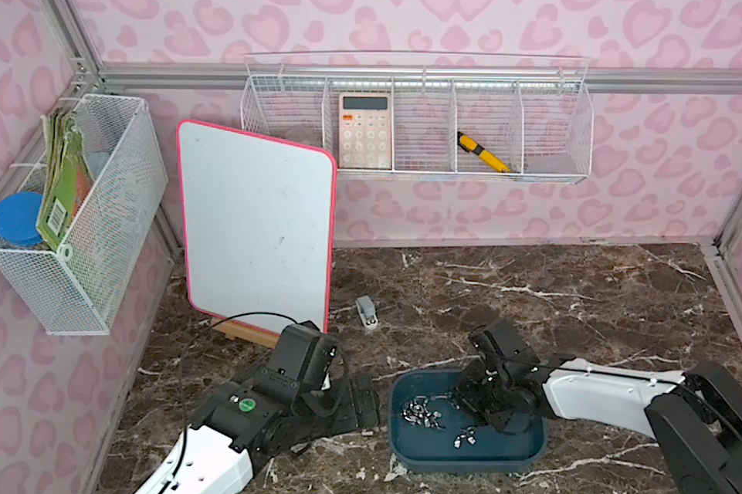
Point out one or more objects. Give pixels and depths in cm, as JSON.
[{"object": "teal plastic storage box", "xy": [431, 429], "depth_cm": 95.8}, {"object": "white pink calculator", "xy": [365, 119], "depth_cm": 96.3}, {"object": "pile of silver wing nuts", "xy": [417, 411], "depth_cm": 97.0}]
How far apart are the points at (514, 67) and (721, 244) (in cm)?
62.7
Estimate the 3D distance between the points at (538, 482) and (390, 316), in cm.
40.7
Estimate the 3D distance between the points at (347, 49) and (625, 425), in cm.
72.6
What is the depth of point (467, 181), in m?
1.156
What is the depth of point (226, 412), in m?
0.540
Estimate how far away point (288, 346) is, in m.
0.602
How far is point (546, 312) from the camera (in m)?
1.119
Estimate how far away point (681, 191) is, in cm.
117.7
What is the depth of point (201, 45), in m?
0.944
